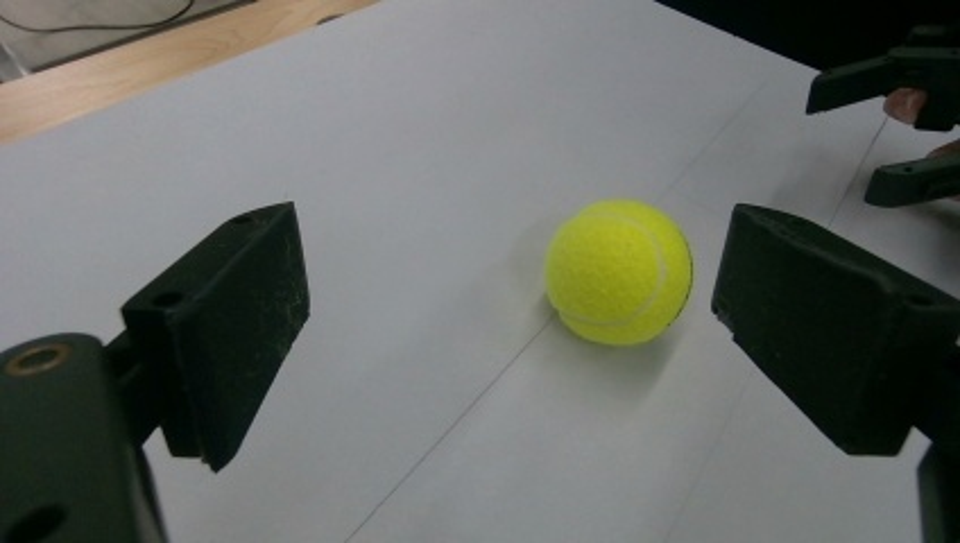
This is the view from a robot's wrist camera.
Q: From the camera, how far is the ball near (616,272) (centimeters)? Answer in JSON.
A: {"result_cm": 19.6}
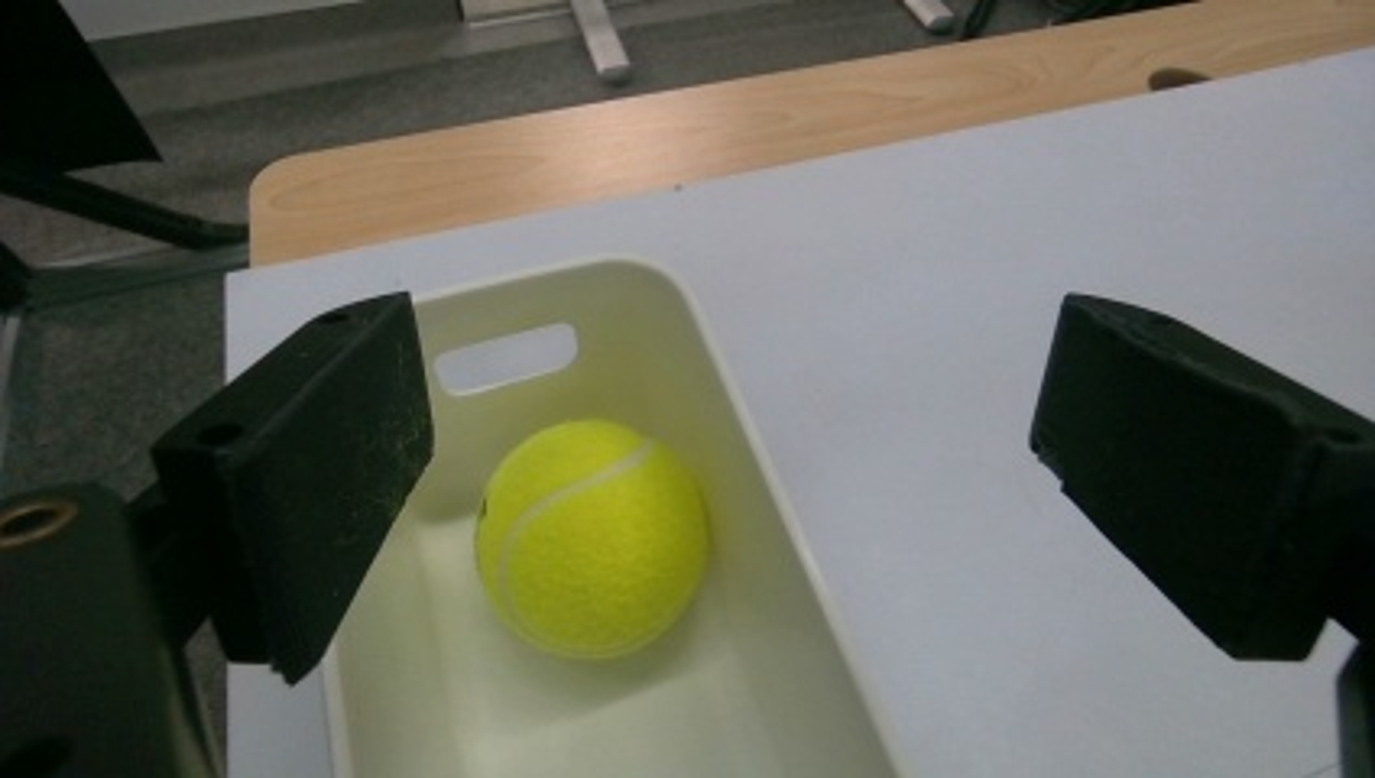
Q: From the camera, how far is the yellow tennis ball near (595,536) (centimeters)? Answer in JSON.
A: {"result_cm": 18.7}
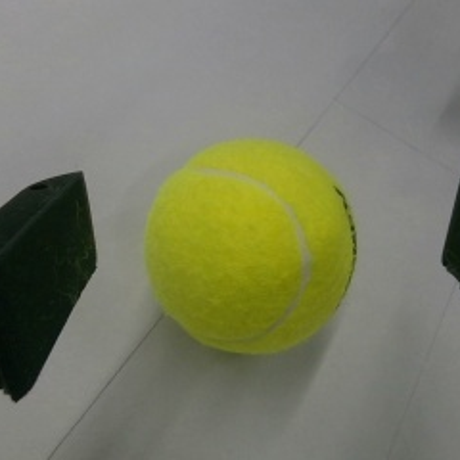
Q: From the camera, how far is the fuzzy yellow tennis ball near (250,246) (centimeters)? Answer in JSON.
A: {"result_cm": 10.2}
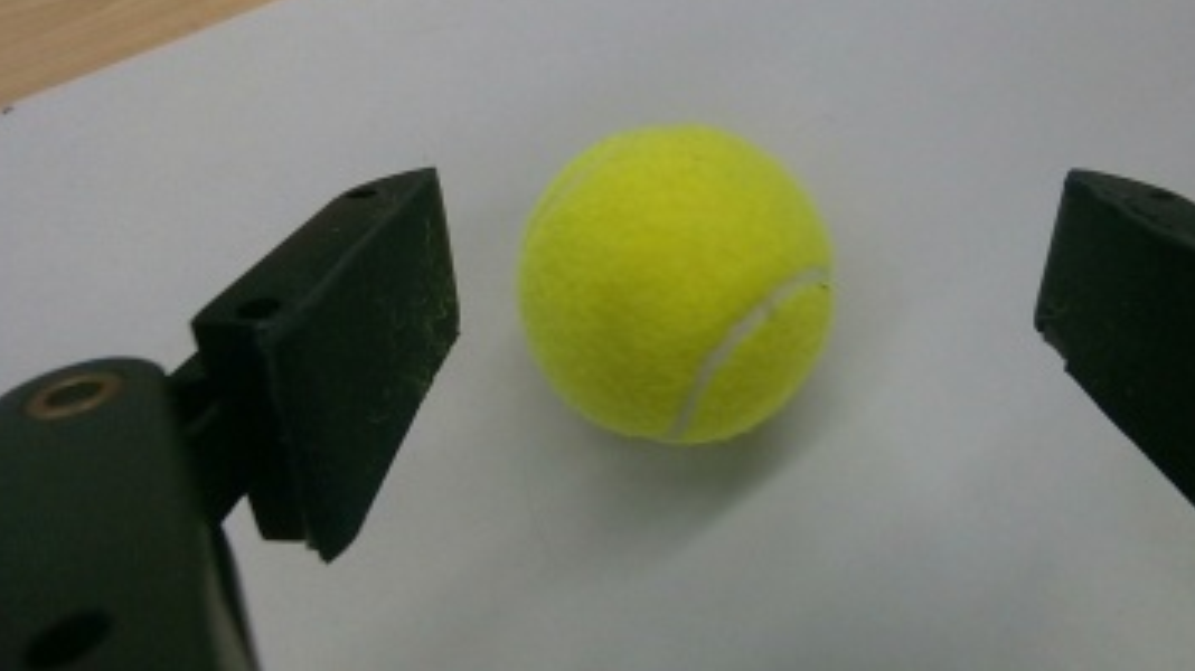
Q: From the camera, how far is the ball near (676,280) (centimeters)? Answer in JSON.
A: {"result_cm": 12.4}
